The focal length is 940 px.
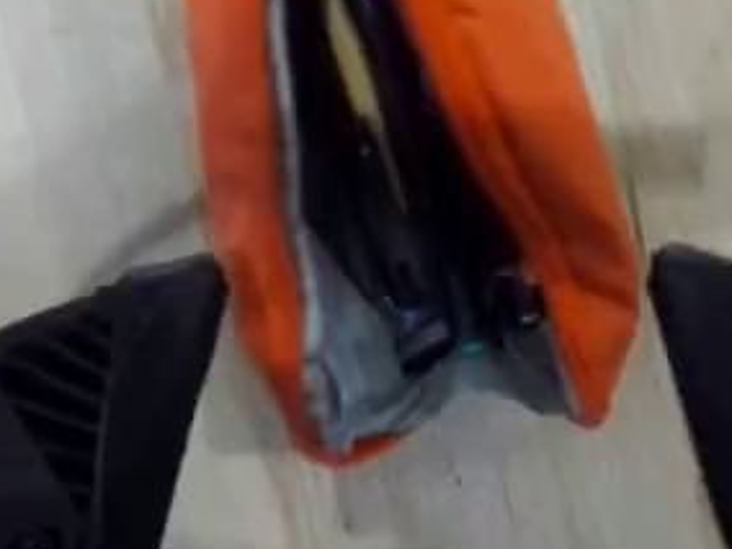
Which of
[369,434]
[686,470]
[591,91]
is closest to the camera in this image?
[369,434]

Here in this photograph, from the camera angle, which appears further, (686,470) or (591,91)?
(686,470)

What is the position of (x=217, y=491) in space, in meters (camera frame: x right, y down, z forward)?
(-0.049, 0.071, 0.323)

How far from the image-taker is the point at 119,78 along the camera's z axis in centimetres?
30.0

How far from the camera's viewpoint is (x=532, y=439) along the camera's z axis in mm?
311

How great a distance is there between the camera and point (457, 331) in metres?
0.273

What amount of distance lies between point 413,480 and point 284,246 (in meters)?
0.122

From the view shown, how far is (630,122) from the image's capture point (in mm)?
289

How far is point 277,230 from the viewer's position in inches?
8.94

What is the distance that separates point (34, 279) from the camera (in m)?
0.314

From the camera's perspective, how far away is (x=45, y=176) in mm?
308

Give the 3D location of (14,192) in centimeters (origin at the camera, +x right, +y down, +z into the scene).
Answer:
(-11.2, -2.7, 30.9)

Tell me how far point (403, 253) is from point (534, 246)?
0.181ft

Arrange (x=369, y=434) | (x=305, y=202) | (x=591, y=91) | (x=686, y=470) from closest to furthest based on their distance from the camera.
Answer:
(x=305, y=202) < (x=369, y=434) < (x=591, y=91) < (x=686, y=470)

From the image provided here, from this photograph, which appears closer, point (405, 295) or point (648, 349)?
point (405, 295)

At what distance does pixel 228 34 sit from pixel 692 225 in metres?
0.160

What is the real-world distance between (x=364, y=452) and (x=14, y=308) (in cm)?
13.2

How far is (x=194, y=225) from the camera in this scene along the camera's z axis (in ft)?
1.006

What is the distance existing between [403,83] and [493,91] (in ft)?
0.180

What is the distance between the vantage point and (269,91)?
8.51 inches

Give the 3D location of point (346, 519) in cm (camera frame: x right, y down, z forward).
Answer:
(-0.6, 8.1, 32.1)

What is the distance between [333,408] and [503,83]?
0.092 m
